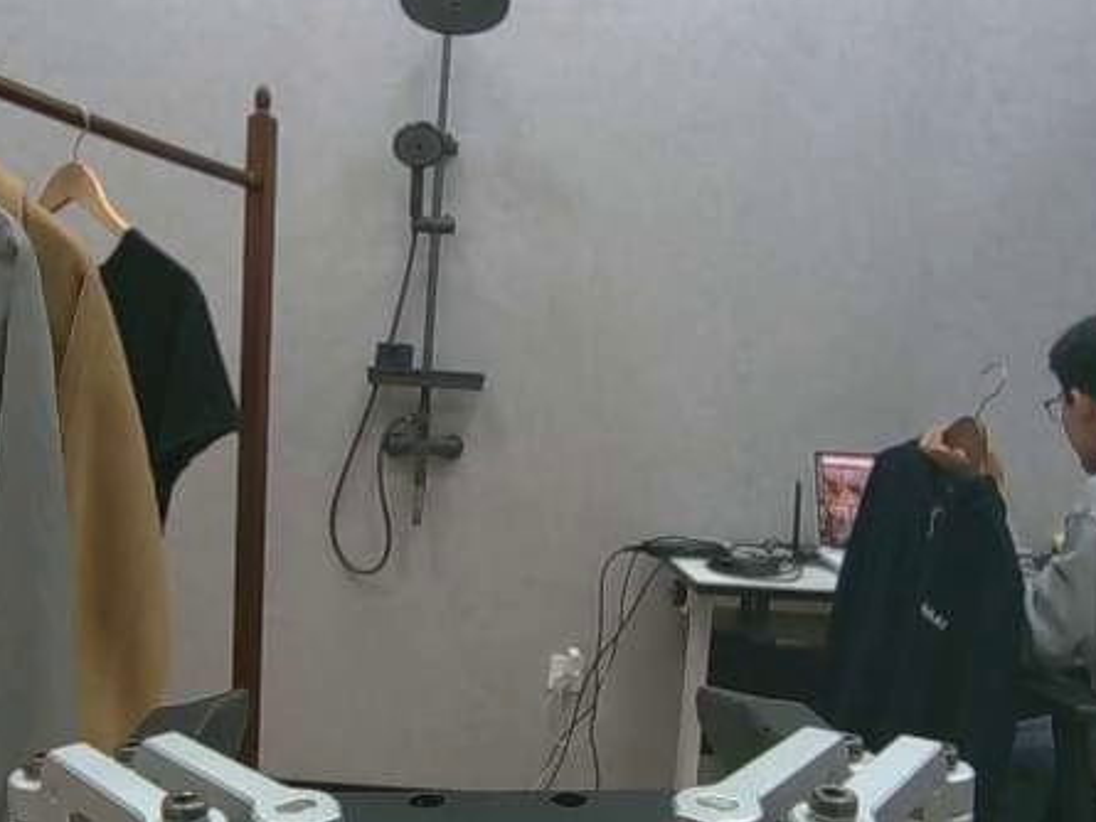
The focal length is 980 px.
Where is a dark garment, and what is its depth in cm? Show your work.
Location: (927, 618)
Edges: (832, 617), (1023, 638)
Apparent size = √((1023 - 832)² + (638 - 617)²) = 192 px
Actual size ≈ 29.1 cm
Depth = focal length · actual size / apparent size = 980 · 29.1 / 192 = 148.5 cm
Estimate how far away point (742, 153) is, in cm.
236.5
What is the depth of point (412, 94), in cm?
237.9
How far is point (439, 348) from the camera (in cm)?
244.0
